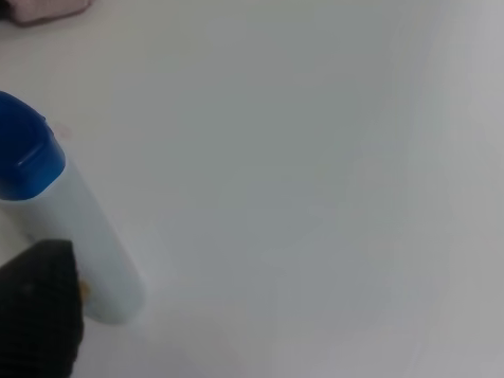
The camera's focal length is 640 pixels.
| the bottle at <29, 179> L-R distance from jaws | left 107 millimetres |
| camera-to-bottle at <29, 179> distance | 233 millimetres |
